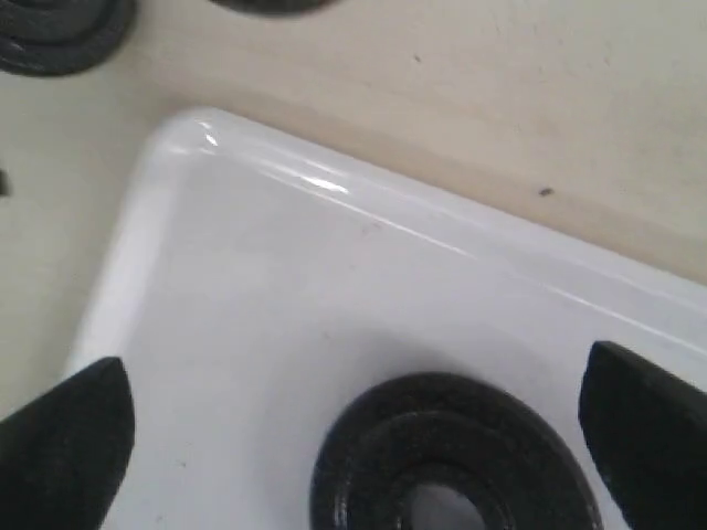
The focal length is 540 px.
Hand cam up/down from the tool axis for the black plate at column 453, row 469: Down.
left or right from the gripper to the white tray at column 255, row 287: Left.
the black plate side relative to gripper (left/right): Right.
